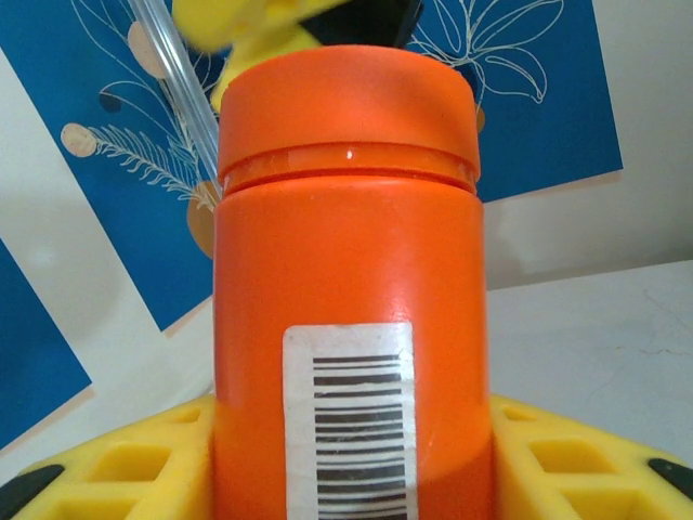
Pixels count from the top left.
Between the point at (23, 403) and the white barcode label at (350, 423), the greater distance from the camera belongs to the point at (23, 403).
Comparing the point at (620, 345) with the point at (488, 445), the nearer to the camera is the point at (488, 445).
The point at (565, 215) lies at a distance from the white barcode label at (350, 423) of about 26.4 inches.
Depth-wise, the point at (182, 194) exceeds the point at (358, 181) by 27.7 inches.
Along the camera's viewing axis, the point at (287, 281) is 2.4 inches out.
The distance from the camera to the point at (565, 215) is 25.1 inches.
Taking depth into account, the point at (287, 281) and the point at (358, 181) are 0.7 inches apart.
